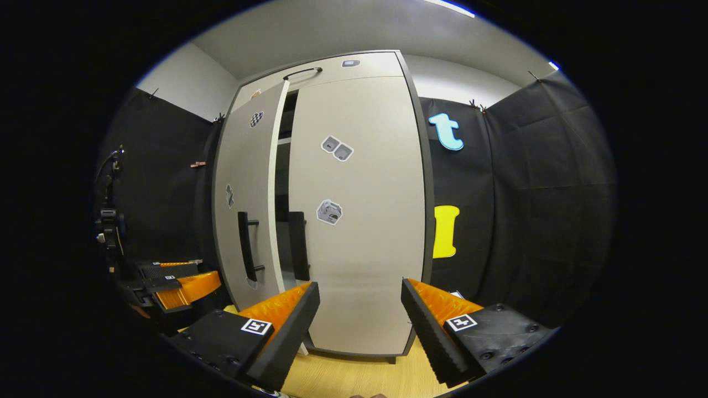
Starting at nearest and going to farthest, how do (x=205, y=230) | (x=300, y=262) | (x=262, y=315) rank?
1. (x=262, y=315)
2. (x=300, y=262)
3. (x=205, y=230)

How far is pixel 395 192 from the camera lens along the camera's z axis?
295 millimetres

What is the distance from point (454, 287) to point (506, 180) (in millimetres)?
776

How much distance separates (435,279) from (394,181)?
2.843ft

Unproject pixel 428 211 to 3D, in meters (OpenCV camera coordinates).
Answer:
(0.130, 0.016, 0.292)

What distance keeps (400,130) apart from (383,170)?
9.7 cm

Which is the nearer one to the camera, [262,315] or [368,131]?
[262,315]

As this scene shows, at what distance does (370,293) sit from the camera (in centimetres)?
29.8

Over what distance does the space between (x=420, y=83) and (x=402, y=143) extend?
1.165 meters

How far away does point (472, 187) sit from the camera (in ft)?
2.740

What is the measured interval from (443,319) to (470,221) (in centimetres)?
97.0

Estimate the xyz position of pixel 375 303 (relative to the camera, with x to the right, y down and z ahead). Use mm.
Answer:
(40, 226, 298)

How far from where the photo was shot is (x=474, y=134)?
2.748 ft

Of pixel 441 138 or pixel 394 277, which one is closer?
pixel 394 277

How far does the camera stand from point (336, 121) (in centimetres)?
30.6

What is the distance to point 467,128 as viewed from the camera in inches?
33.36

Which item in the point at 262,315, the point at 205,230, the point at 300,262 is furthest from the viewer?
the point at 205,230

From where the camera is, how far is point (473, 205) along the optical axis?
833mm

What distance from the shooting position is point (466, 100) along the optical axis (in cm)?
89.5

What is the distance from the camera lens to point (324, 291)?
1.007 feet

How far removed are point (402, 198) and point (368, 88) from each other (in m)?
0.276

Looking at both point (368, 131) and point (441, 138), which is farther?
point (441, 138)

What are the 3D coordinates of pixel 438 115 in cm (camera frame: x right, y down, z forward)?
(51.0, -60.5, 86.9)
